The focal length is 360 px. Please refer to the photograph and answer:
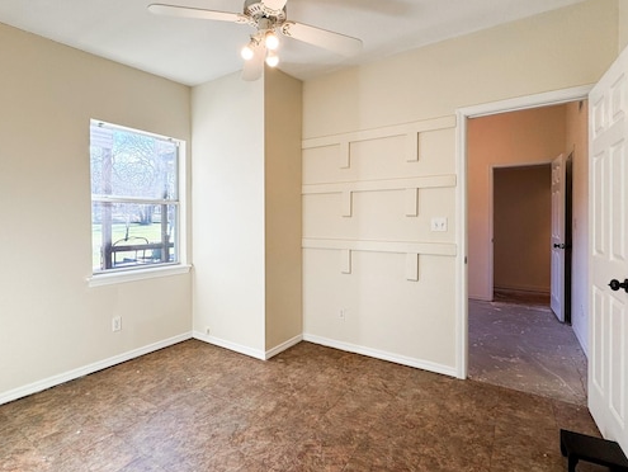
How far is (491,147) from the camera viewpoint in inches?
207

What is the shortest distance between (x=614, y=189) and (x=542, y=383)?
5.22 feet

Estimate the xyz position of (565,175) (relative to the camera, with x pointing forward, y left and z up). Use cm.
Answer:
(439, -297, 72)

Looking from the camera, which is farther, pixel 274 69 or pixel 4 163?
pixel 274 69

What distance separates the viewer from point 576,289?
3.91 metres

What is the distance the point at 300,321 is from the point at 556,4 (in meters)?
3.15

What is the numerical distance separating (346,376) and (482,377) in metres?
1.04

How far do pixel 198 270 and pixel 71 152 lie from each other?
154 cm

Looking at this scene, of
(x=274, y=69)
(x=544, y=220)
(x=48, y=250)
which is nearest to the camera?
(x=48, y=250)

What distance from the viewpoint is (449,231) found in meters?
2.83

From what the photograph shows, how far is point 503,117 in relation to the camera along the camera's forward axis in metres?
5.16

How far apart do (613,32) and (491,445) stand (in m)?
2.57

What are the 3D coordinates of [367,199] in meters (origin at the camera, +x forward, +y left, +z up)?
(3.20, -0.47, 0.32)

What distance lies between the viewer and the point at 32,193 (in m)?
2.46

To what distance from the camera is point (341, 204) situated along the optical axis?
10.9ft

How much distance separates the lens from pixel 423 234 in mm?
2943

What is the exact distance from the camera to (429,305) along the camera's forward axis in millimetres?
2942

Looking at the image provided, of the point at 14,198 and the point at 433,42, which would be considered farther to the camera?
the point at 433,42

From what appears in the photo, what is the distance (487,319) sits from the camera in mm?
4473

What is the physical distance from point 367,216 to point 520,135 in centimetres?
324

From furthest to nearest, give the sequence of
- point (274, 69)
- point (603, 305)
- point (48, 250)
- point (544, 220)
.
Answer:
point (544, 220), point (274, 69), point (48, 250), point (603, 305)

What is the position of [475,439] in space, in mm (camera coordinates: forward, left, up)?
(2063, -899, -1145)

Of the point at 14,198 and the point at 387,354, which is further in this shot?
the point at 387,354
